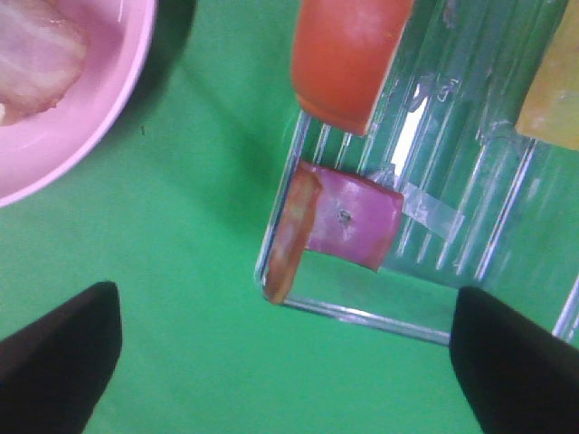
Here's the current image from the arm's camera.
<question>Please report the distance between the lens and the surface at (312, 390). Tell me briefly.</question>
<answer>254 millimetres or so.</answer>
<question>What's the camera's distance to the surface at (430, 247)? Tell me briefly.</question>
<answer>Maybe 232 millimetres.</answer>
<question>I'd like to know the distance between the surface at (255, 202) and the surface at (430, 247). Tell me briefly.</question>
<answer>~92 millimetres</answer>
